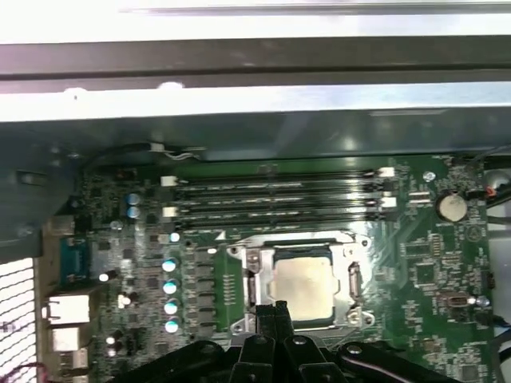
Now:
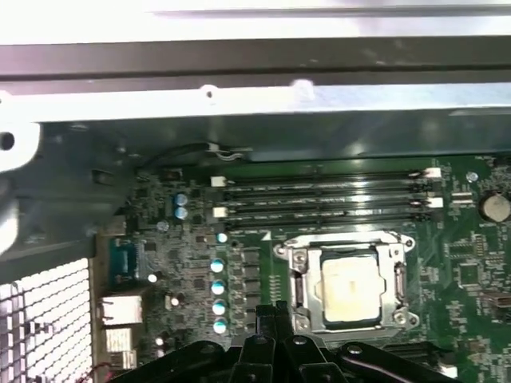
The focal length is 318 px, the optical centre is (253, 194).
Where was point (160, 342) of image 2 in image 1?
[112, 341]
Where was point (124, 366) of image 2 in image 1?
[74, 365]
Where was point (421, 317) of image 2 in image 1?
[377, 317]
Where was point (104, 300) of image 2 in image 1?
[50, 299]
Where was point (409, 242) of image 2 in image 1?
[365, 241]
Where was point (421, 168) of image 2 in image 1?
[376, 168]
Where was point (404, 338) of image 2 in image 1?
[359, 338]
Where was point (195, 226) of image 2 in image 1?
[149, 225]
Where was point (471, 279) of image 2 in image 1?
[427, 279]
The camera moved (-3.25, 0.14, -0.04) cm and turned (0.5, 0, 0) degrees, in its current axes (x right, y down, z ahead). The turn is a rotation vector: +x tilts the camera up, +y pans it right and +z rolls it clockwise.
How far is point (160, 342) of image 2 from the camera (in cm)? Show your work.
Same point in image 1: (112, 341)
Lens distortion: small
Without the rotation = (112, 341) rotated by (-0.5, 0, 0) degrees = (111, 344)
Shift in x = 111 - 160 = -49 px
Pixels from centre = 111 - 253 = -142 px
Depth = (focal length · move right - pixels from centre · move ahead) / shift = (318 · (-3.25) - (-142) · (-0.04)) / (-49) = (-1033.5 - 5.68) / (-49) = -1039.18 / (-49) = 21.2 cm
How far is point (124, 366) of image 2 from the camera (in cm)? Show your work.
Same point in image 1: (74, 365)
Lens distortion: small
Without the rotation = (74, 365) rotated by (-0.5, 0, 0) degrees = (73, 369)
Shift in x = 73 - 124 = -51 px
Pixels from centre = 73 - 253 = -180 px
Depth = (focal length · move right - pixels from centre · move ahead) / shift = (318 · (-3.25) - (-180) · (-0.04)) / (-51) = (-1033.5 - 7.2) / (-51) = -1040.7 / (-51) = 20.4 cm
